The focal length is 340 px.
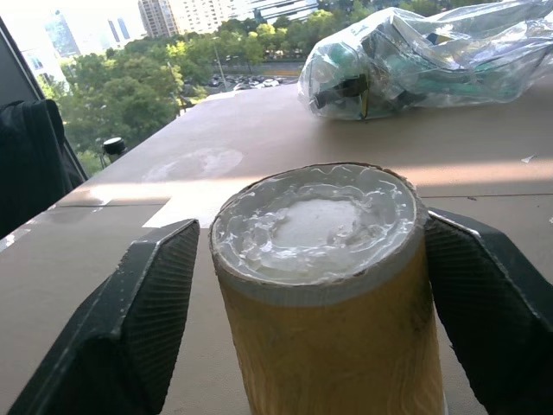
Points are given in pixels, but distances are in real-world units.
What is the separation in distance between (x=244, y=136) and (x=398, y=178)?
36.5 centimetres

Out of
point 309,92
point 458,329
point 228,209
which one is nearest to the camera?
point 458,329

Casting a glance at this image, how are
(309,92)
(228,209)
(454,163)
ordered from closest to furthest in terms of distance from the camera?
1. (228,209)
2. (454,163)
3. (309,92)

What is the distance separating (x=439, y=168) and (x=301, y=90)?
7.39 inches

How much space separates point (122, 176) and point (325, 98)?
0.251 metres

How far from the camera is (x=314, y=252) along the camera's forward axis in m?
0.077

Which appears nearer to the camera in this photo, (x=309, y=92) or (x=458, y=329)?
(x=458, y=329)

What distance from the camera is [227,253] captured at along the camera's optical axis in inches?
3.24

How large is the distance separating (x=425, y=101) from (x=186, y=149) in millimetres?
289

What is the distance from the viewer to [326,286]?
0.224 feet

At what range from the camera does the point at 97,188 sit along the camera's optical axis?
38.6 centimetres

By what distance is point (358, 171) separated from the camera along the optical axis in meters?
0.099

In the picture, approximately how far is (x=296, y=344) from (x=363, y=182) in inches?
1.85

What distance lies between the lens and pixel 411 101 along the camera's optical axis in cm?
33.8

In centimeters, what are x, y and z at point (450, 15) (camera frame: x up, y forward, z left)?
(21.9, 38.2, -19.6)

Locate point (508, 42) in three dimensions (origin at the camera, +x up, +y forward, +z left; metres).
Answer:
(0.155, 0.316, -0.216)

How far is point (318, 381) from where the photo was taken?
77mm

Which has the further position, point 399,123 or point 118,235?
point 399,123

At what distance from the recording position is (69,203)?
1.185 feet

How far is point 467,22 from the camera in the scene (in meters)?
0.360

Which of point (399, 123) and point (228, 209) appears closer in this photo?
point (228, 209)

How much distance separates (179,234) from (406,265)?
0.191ft

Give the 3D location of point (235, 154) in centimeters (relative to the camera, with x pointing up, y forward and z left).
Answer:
(6.2, 38.9, 4.8)
